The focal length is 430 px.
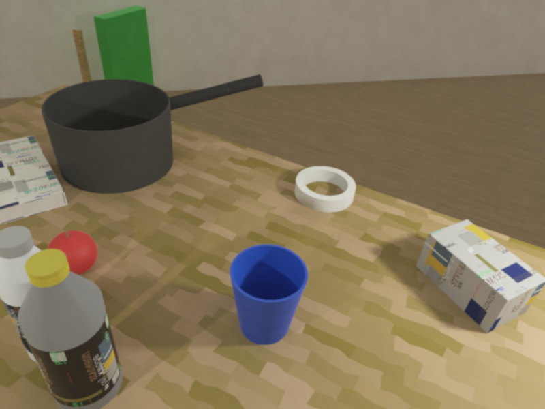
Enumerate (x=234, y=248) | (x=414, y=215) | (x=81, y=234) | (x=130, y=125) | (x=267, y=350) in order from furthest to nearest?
(x=130, y=125)
(x=414, y=215)
(x=234, y=248)
(x=81, y=234)
(x=267, y=350)

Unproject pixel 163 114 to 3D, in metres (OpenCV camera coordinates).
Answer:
(-0.175, -0.146, 0.695)

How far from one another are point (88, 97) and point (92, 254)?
364mm

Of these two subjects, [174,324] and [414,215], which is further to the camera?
[414,215]

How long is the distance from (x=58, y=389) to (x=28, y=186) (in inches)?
14.88

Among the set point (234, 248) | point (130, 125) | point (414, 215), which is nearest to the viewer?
point (234, 248)

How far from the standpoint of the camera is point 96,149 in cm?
65.2

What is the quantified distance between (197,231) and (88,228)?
0.520 feet

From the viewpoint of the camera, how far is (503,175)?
2.457 m

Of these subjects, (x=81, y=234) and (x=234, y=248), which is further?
(x=234, y=248)

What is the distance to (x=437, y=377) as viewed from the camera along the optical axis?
0.484 m

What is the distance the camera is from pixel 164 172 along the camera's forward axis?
0.753 m

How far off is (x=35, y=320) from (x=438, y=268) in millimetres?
477

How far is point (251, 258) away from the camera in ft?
1.642

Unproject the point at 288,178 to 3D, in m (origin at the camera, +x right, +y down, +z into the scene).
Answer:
(0.029, -0.046, 0.775)

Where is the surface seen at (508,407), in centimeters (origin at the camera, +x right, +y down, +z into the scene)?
(25.2, 21.7, 46.1)

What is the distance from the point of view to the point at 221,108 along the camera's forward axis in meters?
2.886

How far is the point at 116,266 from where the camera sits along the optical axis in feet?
1.910

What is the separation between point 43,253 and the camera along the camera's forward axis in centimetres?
35.0

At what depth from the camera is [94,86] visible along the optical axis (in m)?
0.779

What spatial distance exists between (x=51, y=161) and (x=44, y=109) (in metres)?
0.114

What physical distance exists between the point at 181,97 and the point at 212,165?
5.22 inches
